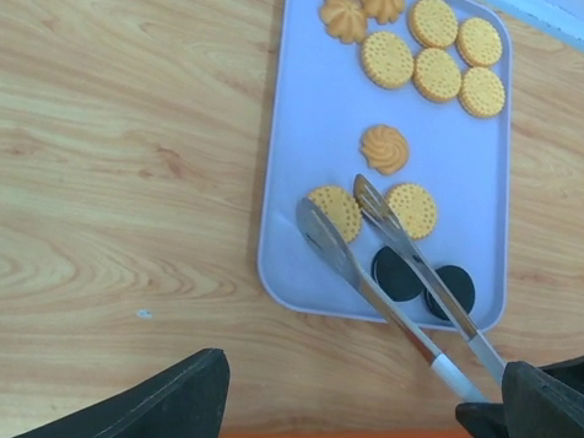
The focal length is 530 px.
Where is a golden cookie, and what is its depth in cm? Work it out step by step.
Location: (387, 60)
Edge pixels: (366, 39), (407, 80)
Size in pixels = √((407 − 366)² + (80 − 39)²) = 58 px
Real size ≈ 4.7 cm
Distance from the camera = focal length × real size / size in pixels = 530 × 4.7 / 58 = 42.9 cm
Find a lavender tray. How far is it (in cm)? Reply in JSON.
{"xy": [329, 103], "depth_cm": 42.1}
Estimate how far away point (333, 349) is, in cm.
40.1
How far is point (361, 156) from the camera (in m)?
0.428
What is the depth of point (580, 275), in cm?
52.7
